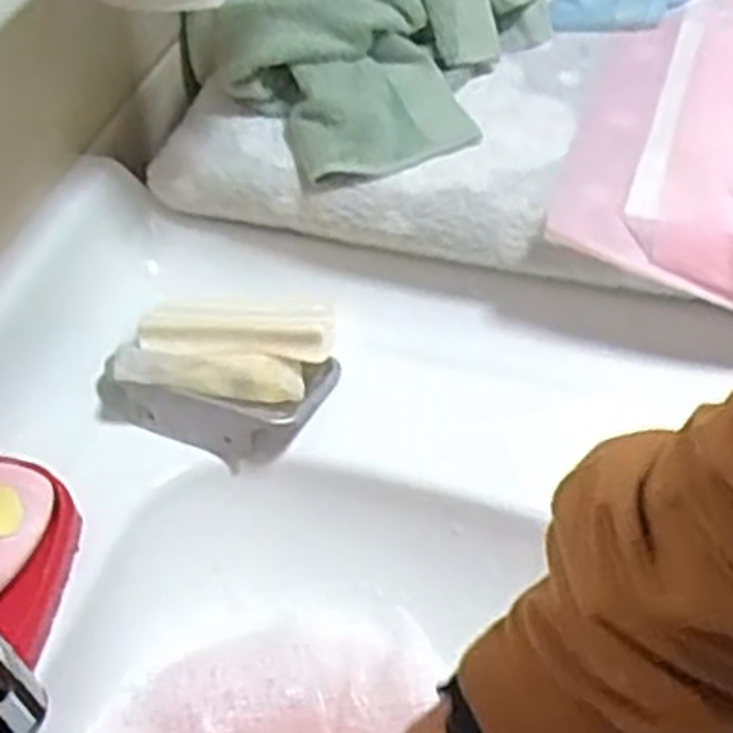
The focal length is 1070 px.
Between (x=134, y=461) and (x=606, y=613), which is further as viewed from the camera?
(x=134, y=461)

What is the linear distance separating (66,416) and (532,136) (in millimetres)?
316

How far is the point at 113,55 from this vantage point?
684mm

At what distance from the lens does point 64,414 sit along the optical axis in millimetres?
605

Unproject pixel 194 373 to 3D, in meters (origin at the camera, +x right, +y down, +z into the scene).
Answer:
(-0.096, 0.004, 0.590)

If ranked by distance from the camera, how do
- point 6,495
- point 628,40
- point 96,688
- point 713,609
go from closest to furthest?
point 713,609
point 6,495
point 96,688
point 628,40

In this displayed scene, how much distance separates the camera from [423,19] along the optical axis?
680 millimetres

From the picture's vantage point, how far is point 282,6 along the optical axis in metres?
0.67

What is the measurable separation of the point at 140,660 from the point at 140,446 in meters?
0.12

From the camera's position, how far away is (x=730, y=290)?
0.58 metres

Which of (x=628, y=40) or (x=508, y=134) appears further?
(x=628, y=40)

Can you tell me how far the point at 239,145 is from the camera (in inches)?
26.14

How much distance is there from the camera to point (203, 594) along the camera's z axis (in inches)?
23.35

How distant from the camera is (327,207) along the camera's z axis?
0.63 meters

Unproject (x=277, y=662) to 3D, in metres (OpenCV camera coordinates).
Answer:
(-0.050, 0.165, 0.585)

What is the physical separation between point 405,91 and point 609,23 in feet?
0.50

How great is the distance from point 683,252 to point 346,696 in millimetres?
294

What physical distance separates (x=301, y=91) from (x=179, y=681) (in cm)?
35.5

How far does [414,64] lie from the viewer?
684 millimetres

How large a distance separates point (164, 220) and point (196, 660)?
0.27 m

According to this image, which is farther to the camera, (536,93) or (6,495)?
(536,93)

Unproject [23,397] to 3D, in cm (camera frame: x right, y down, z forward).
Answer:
(-19.5, 1.8, 59.7)

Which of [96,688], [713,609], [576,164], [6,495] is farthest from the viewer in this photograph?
[576,164]
